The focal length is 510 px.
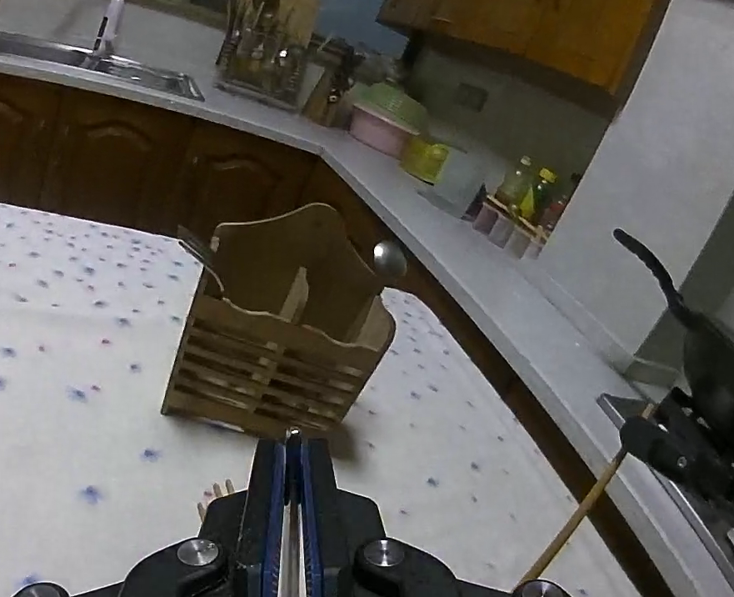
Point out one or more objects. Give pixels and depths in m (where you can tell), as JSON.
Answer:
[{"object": "wooden slatted utensil holder", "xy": [282, 350], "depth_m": 0.366}, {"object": "sink", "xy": [70, 55]}]

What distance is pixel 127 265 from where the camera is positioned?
525 mm

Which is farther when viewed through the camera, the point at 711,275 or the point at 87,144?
the point at 87,144

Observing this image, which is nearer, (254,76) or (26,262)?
(26,262)

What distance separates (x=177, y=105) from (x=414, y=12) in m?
0.949

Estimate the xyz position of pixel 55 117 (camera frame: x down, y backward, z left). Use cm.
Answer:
(-46.6, -104.7, 75.0)

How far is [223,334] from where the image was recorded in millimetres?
353

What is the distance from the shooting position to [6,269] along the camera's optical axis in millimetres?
414

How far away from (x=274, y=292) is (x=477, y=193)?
3.418 ft

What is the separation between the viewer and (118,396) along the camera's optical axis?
365 mm

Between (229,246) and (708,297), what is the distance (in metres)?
0.943

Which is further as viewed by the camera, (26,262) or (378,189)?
(378,189)

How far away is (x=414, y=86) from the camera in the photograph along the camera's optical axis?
2.041 meters

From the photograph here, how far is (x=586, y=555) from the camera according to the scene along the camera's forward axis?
460 mm

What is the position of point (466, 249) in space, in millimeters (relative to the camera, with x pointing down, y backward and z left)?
(-104, -1082, -214)

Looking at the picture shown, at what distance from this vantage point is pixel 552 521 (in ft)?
1.598

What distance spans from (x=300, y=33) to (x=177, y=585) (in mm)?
1755

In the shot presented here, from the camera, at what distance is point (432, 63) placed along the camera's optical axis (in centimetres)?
197.2
